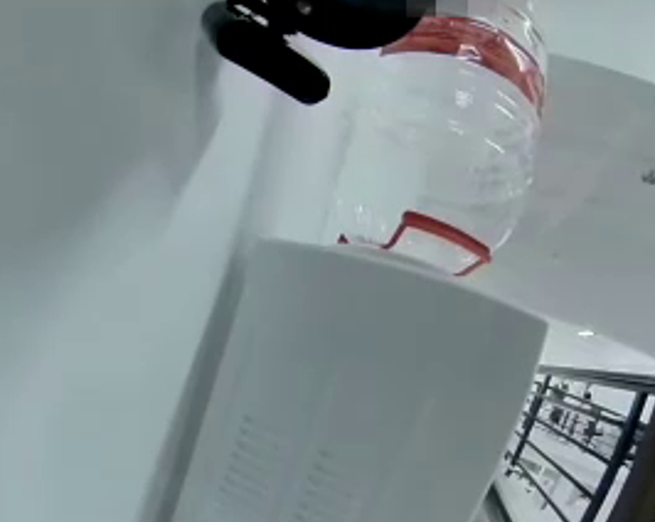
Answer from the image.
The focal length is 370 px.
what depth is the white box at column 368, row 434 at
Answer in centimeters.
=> Around 29.8 centimeters.
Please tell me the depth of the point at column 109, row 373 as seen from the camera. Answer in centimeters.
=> Around 22.2 centimeters.
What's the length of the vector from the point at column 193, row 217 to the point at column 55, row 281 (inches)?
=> Around 5.2 inches.
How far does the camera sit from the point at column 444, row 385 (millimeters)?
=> Around 293 millimeters.
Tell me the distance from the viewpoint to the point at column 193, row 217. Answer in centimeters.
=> Around 28.7 centimeters.
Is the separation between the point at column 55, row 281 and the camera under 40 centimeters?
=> Yes.
